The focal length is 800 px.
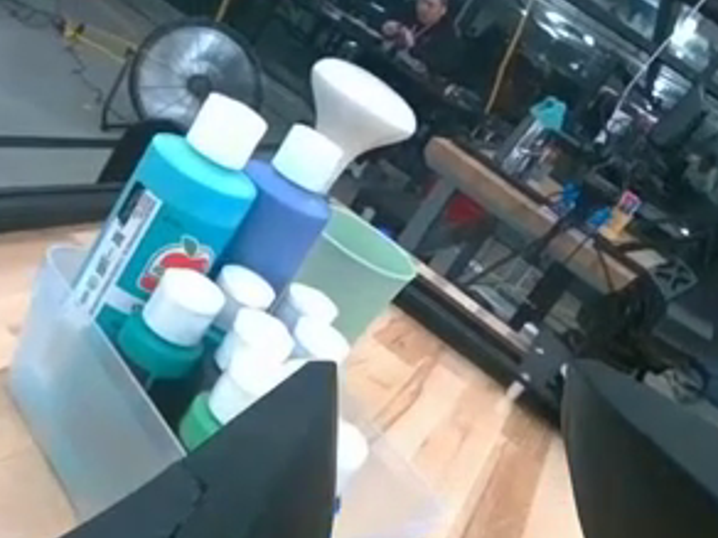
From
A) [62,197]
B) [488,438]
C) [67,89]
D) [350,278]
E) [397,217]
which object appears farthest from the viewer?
[67,89]

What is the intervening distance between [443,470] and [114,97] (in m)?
3.355

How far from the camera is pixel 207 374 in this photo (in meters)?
0.333

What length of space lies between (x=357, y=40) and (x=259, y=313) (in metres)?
4.201

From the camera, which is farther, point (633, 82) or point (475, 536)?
point (633, 82)

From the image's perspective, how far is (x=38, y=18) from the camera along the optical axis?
4083 millimetres

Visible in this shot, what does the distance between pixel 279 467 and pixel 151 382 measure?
266 millimetres

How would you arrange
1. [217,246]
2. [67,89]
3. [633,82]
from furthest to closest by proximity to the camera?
[633,82] → [67,89] → [217,246]

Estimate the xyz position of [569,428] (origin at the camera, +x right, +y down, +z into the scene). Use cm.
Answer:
(2.7, 2.1, 10.3)

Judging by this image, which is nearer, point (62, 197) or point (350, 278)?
point (350, 278)

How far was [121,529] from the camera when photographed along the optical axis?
61 millimetres

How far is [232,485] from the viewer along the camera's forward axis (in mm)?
69

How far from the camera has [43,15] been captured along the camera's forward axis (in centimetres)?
410.8

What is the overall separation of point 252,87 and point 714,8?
246.0 cm

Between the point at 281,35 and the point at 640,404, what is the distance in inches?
178.00

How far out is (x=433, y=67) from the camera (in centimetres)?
439.5

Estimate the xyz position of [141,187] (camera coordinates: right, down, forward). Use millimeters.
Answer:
(-89, -33, 332)

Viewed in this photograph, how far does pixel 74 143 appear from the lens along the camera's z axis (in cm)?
303.5

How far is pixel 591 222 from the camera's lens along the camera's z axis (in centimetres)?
213.1

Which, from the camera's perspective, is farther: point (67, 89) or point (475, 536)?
point (67, 89)

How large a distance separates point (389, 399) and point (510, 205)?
4.915 ft

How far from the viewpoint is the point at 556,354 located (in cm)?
80.3

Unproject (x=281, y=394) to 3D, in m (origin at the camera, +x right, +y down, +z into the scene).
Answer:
(-0.009, 0.014, 0.092)
